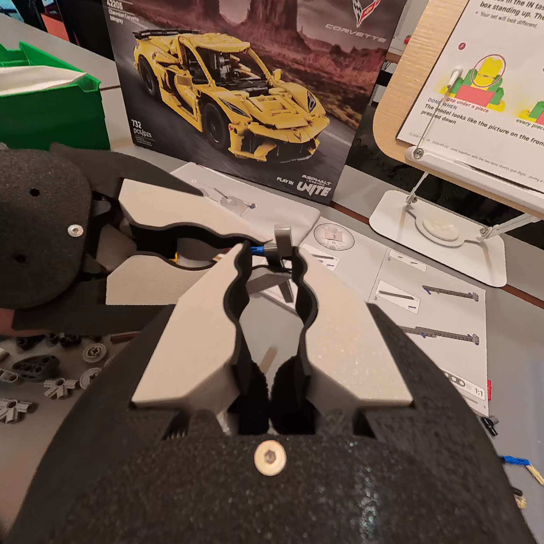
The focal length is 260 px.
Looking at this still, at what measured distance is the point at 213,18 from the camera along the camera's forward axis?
1.112ft

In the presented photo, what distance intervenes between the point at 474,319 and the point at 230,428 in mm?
330

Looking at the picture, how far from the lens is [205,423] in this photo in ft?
0.188

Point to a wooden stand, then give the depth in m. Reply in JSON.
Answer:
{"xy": [399, 112], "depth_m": 0.337}

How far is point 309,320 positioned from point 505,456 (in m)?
0.284

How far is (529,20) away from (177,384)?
45.1 cm

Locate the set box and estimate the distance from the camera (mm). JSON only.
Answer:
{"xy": [233, 87], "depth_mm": 383}

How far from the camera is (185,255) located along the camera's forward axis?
18.3 cm

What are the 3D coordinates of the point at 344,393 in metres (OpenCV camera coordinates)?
(0.018, 0.031, 0.064)

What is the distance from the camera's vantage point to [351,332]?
81mm

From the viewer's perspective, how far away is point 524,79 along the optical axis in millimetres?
280

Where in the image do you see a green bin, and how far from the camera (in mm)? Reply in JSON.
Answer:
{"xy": [32, 114], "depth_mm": 358}

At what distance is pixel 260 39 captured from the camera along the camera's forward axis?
0.338 meters

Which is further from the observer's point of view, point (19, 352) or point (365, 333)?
point (19, 352)

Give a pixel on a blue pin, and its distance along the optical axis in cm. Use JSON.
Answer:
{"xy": [256, 250], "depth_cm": 14.8}

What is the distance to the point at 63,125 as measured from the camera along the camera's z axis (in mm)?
395

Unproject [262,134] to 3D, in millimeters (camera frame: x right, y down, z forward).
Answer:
(-15, -214, 413)

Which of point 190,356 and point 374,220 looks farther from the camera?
point 374,220

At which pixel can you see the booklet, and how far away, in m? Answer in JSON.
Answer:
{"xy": [417, 304], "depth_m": 0.336}

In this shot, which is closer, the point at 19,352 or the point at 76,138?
the point at 19,352

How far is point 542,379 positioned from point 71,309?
454 mm

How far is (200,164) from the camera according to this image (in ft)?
1.579
